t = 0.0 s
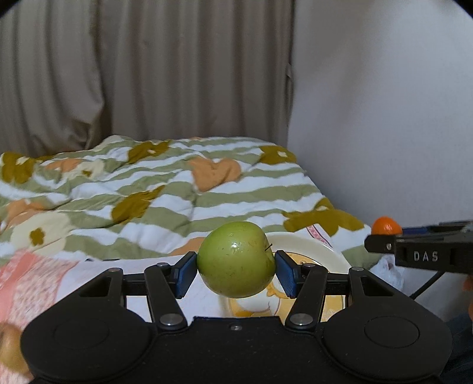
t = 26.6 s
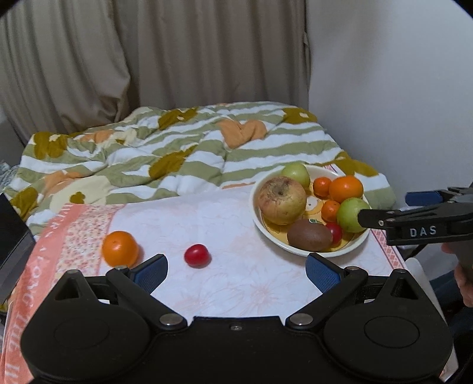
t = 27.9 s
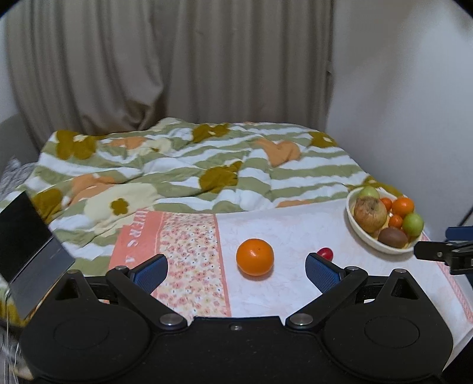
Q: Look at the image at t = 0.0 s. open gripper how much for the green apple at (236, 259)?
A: I'd estimate 1.9 inches.
